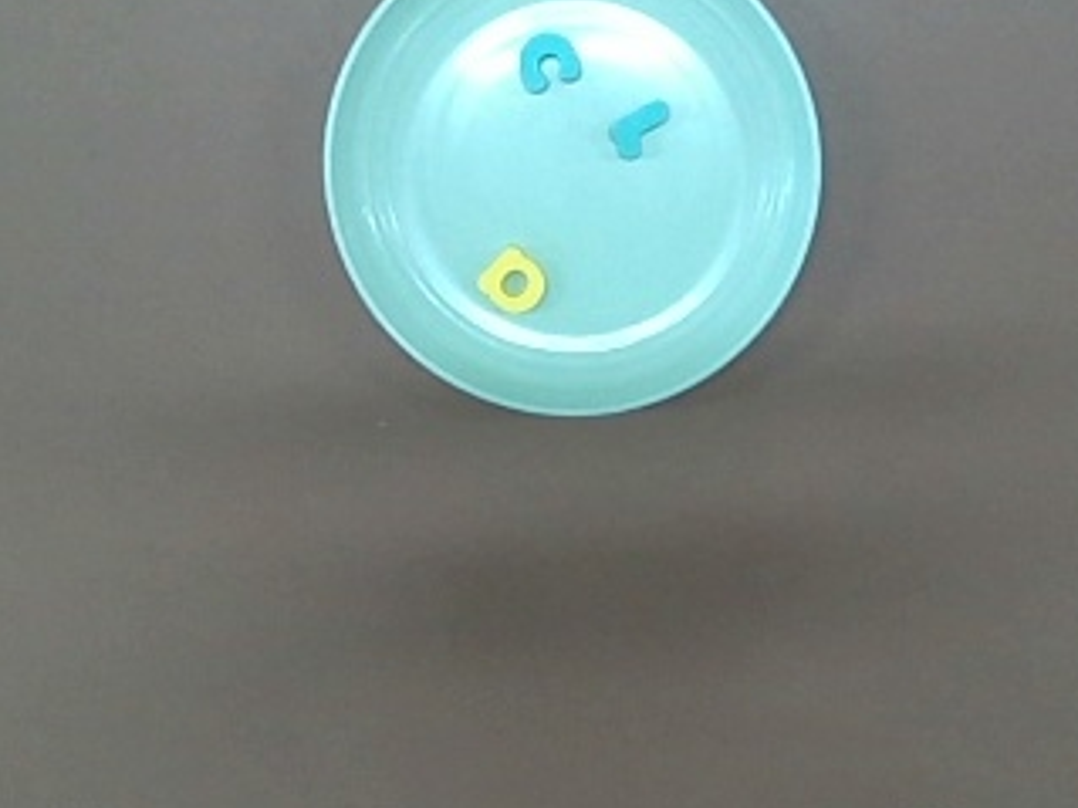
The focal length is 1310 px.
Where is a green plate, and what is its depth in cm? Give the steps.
Position in the image: (569, 130)
Edge pixels: (326, 165), (819, 165)
Span in the image = 819 - 326 = 493 px
Real span ≈ 19.7 cm
Distance = focal length * real span / span in the image = 1310 * 19.7 / 493 = 52.3 cm
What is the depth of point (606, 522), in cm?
57.1
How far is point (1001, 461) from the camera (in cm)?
56.4
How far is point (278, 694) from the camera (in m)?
0.589
